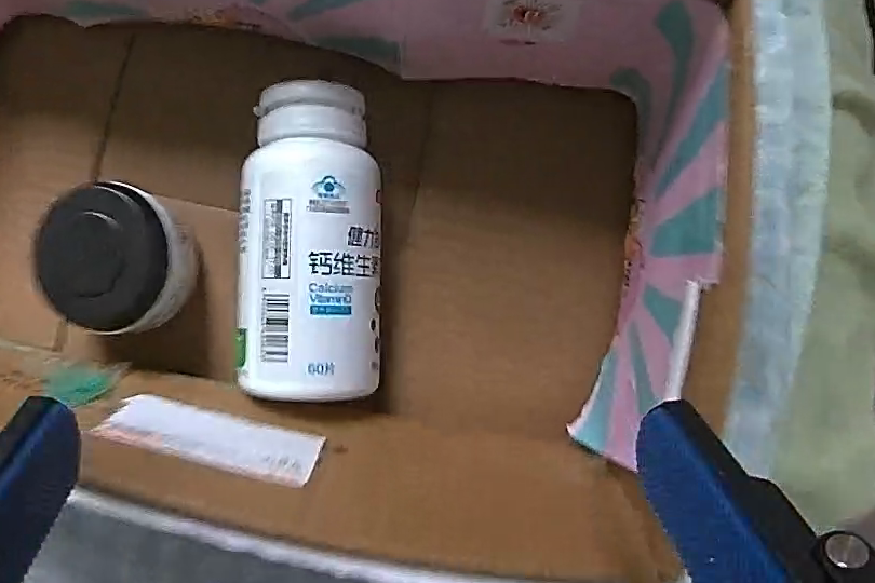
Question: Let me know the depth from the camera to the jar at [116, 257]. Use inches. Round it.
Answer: Close to 9 in.

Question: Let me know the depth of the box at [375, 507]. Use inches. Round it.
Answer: Close to 7 in.

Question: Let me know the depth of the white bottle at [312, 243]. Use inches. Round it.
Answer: Close to 9 in.

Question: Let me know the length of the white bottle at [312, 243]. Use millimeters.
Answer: Around 117 mm long.

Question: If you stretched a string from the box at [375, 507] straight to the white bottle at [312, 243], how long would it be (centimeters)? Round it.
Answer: I'd say 9 cm.

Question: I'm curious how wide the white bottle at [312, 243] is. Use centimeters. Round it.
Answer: That'd be about 5 cm.

